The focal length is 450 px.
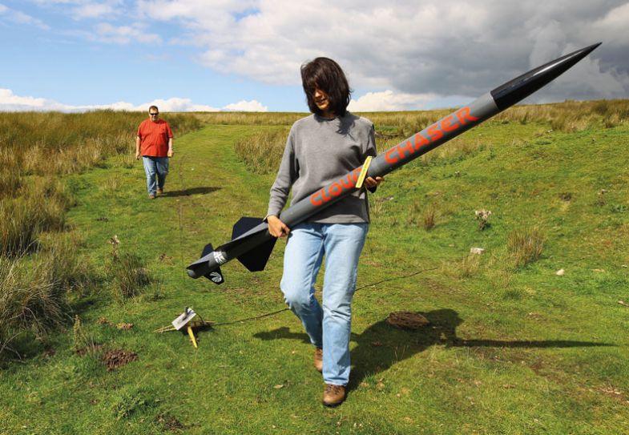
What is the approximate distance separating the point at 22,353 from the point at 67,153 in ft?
36.2

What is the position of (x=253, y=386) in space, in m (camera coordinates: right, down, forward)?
(-0.50, 1.38, 3.69)

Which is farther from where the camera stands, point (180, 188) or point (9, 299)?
point (180, 188)

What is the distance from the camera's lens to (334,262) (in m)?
3.34

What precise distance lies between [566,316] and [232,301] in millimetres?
3980

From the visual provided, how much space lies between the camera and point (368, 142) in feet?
11.8

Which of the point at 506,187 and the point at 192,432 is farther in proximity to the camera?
the point at 506,187

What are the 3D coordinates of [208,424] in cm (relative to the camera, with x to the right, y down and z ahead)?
(-75, 147, 321)

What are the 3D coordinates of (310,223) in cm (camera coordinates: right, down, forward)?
(-3, 5, 356)

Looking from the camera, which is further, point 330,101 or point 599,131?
point 599,131

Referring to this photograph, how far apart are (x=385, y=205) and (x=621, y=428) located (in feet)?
25.7

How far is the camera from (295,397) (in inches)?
140

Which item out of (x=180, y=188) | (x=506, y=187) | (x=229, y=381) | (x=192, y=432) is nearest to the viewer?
(x=192, y=432)

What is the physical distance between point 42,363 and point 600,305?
20.2 feet

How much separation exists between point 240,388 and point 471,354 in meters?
2.15

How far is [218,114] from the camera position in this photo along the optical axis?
37.6 metres

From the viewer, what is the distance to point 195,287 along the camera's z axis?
19.5 feet

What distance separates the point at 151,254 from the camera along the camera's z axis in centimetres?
711

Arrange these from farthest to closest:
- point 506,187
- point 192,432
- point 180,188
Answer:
point 180,188
point 506,187
point 192,432

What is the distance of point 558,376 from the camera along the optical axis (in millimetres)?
3859

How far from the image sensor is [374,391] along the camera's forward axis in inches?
143

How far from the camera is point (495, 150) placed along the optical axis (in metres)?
12.3

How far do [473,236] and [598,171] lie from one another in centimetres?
310
